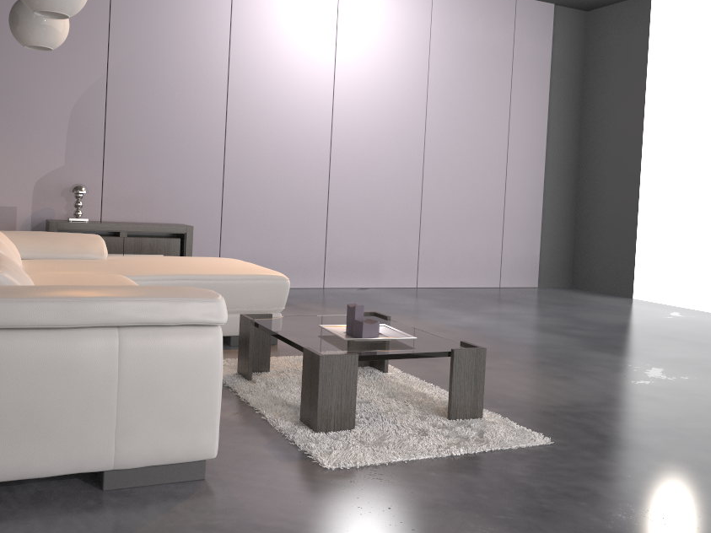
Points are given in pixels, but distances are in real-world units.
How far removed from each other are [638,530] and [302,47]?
5.41 m

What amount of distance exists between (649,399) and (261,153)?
4.08 m

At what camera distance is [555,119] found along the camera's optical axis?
26.1 feet

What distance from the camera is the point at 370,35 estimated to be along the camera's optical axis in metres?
6.86

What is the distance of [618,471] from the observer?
2.45 meters

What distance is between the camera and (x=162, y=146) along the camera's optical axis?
6.12 m

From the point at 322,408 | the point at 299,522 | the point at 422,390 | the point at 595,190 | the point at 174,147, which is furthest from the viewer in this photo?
the point at 595,190

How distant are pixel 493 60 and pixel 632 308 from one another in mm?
2781

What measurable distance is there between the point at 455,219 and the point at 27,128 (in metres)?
4.02

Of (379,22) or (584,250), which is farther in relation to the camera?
(584,250)

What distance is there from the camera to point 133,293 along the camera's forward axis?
204cm

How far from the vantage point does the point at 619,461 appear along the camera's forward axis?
2.55m

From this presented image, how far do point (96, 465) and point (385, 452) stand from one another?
2.95 feet

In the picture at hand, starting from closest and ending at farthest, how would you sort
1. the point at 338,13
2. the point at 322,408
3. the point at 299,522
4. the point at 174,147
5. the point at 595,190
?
the point at 299,522
the point at 322,408
the point at 174,147
the point at 338,13
the point at 595,190

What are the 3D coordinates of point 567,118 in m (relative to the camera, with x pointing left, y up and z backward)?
(-2.28, 1.59, -8.02)

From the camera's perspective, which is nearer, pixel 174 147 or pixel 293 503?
pixel 293 503

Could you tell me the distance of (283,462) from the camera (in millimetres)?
2349

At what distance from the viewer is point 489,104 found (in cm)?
752

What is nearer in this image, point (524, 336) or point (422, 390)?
point (422, 390)

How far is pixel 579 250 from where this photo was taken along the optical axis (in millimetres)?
8137

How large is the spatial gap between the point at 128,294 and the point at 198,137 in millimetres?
4440

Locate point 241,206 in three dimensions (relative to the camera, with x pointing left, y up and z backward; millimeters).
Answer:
(994, 526, -6477)

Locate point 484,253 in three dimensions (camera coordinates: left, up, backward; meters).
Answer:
(-1.32, 0.14, -7.68)
